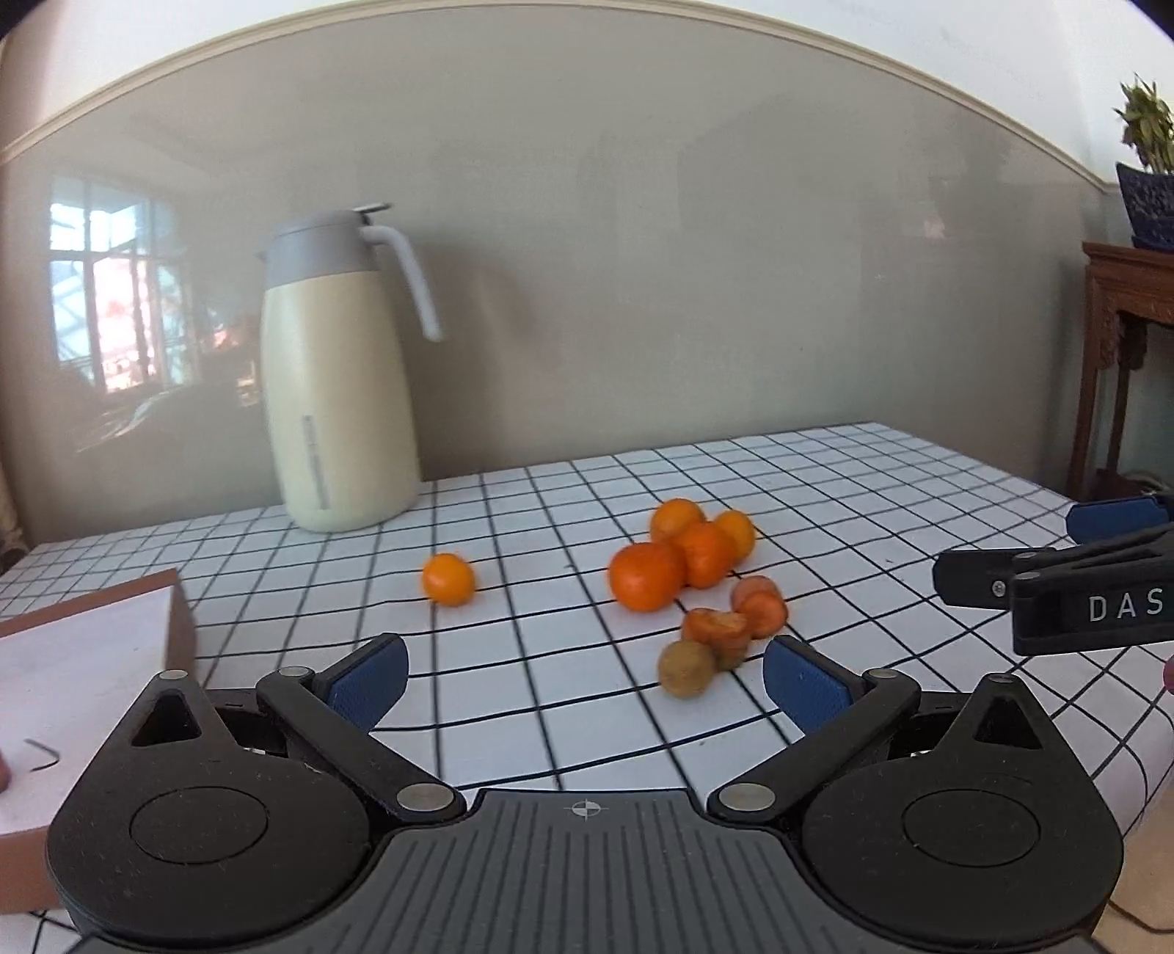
Prompt: Switching this landscape shot to portrait by rotating it 90 degrees to the right, is the small brown round fruit at pixel (687, 667) above or below the cream thermos jug at pixel (332, 359)? Return JSON.
Response: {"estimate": "below"}

Prompt: If someone named the wrong side of the orange at pixel (646, 574) for the cream thermos jug at pixel (332, 359) from the camera's view, which side would the error say: right or left? Return JSON.
Response: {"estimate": "right"}

